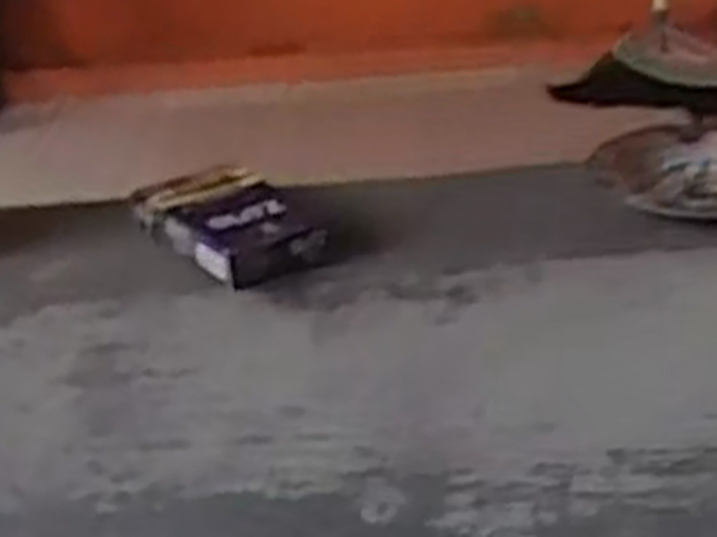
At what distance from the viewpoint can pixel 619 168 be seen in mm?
612

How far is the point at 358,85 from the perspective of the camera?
7.331 feet

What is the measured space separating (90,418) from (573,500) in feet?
0.735

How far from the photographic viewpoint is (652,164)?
2.078ft

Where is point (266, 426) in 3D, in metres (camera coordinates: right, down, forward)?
(-0.041, 0.072, 0.615)

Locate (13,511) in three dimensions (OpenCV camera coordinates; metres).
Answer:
(-0.158, 0.112, 0.638)

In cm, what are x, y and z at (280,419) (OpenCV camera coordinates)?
(-3.5, 6.8, 61.2)

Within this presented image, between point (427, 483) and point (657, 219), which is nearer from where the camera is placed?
point (657, 219)

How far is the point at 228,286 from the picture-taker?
572 millimetres

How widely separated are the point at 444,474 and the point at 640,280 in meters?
0.132

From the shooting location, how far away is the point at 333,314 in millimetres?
589

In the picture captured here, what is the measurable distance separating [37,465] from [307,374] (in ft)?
0.428

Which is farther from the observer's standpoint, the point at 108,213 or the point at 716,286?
the point at 108,213

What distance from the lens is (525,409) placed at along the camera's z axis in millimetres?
606

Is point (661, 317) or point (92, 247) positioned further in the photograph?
point (92, 247)

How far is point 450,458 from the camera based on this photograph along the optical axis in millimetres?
621

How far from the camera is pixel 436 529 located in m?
0.638

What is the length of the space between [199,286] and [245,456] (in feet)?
0.300

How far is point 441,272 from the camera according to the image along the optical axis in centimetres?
58.5

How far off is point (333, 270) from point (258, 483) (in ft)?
0.381

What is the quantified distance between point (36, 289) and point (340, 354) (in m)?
0.136
